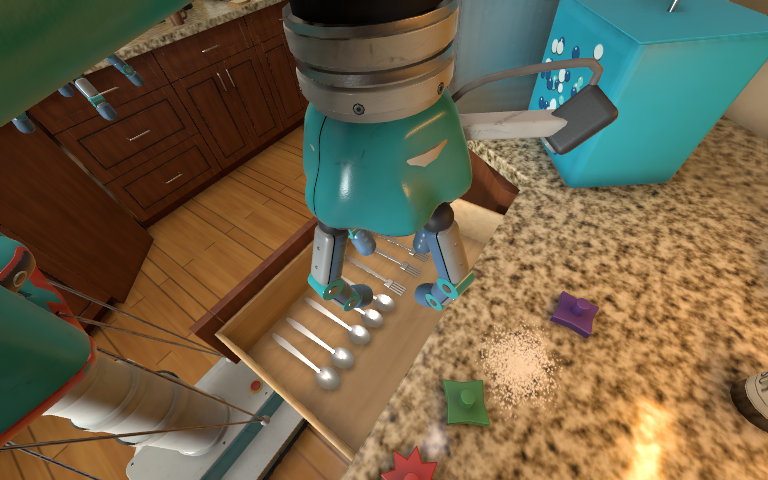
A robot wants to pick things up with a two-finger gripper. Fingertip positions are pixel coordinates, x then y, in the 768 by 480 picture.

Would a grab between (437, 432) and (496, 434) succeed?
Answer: No

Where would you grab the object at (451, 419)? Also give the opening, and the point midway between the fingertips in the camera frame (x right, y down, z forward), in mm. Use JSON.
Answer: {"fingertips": [[437, 402], [492, 403]], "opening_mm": 68, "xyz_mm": [101, 203, 379]}

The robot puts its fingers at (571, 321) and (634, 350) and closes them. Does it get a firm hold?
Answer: No

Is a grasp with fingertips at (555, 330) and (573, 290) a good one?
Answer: Yes

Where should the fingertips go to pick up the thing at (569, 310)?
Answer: [[549, 302], [600, 325]]

